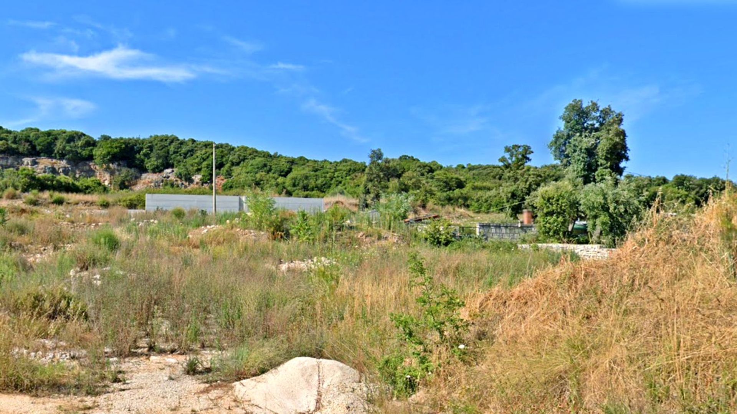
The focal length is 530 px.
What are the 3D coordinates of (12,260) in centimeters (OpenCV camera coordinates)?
(-632, 95, 941)

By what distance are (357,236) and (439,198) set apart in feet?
80.8

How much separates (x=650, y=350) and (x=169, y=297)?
5.26m

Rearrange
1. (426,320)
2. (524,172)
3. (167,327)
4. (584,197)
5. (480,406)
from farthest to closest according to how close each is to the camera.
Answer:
1. (524,172)
2. (584,197)
3. (167,327)
4. (426,320)
5. (480,406)

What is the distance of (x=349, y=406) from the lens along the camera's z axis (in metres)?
3.89

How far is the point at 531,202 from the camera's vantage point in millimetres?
24828

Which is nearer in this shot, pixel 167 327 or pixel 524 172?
pixel 167 327

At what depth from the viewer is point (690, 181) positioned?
469 inches

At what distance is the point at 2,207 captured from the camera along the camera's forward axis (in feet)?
61.4

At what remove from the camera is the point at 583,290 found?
4871 mm

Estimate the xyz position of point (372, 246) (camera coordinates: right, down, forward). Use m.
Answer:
(0.09, 1.01, 13.69)

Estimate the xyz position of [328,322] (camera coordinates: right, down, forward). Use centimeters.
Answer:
(-43, 124, 570)

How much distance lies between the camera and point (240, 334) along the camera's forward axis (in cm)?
541

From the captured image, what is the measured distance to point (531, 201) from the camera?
24609mm

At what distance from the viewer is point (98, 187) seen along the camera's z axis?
4206 cm

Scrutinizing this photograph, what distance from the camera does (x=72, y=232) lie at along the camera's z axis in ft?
47.3

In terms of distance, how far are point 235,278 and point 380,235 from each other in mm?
8948

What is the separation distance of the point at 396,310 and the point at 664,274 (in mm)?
2583

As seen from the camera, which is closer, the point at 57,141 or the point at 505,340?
the point at 505,340

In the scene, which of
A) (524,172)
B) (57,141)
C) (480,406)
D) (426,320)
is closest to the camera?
(480,406)

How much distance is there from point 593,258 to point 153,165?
5575 centimetres

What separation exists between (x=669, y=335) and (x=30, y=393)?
4.69 meters

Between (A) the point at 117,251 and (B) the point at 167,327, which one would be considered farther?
(A) the point at 117,251
